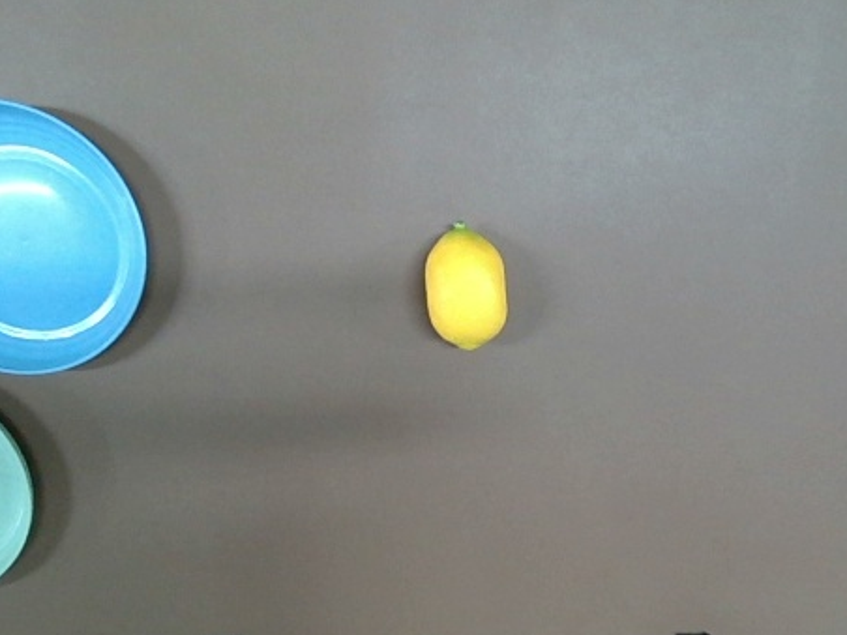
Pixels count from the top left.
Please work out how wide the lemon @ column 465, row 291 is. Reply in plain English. Width-wise, the lemon @ column 465, row 291 comes in at 6.0 cm.
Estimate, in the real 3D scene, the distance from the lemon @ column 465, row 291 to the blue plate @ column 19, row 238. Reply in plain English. Measured in 3D, the distance from the lemon @ column 465, row 291 to the blue plate @ column 19, row 238 is 34.1 cm.
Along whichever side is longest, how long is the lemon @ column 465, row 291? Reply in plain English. The longest side of the lemon @ column 465, row 291 is approximately 9.2 cm.
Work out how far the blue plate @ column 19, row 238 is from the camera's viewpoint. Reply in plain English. Seen from the camera, the blue plate @ column 19, row 238 lies at a depth of 53.9 cm.
